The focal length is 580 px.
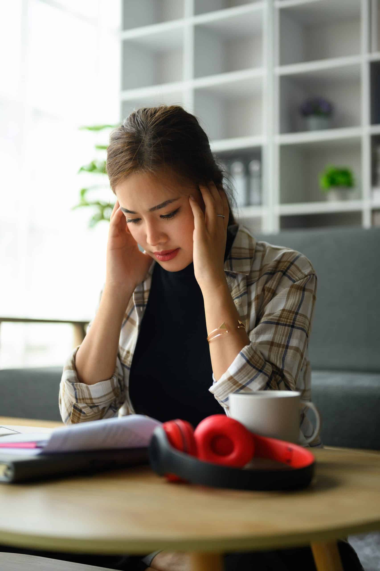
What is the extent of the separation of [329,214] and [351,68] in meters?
0.83

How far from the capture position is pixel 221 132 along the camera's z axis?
3.92 meters

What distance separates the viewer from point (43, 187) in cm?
417

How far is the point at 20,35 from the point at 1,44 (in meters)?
0.18

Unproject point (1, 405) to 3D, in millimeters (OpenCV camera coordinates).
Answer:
(-711, 452, 2201)

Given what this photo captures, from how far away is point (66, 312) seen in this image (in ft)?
14.4

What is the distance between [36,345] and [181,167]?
3253 millimetres

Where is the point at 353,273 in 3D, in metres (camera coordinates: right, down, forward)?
(0.63, -0.05, 2.24)

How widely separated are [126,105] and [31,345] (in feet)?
5.86

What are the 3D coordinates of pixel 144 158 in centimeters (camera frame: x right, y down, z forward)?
(-9, -25, 113)

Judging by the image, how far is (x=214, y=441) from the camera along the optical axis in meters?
0.62

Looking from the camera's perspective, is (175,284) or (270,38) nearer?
(175,284)

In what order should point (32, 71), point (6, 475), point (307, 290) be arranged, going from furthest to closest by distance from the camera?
point (32, 71) → point (307, 290) → point (6, 475)

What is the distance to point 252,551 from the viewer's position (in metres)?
0.85

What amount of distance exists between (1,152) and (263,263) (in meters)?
3.15

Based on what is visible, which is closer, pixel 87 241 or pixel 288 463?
pixel 288 463

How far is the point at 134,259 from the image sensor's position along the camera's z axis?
1.31 metres

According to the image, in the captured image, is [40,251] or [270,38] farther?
[40,251]

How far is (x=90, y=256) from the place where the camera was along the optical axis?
4477mm

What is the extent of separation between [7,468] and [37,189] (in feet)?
12.3

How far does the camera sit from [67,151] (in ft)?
14.4

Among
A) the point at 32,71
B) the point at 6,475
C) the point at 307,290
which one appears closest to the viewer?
the point at 6,475

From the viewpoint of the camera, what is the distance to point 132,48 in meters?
3.98
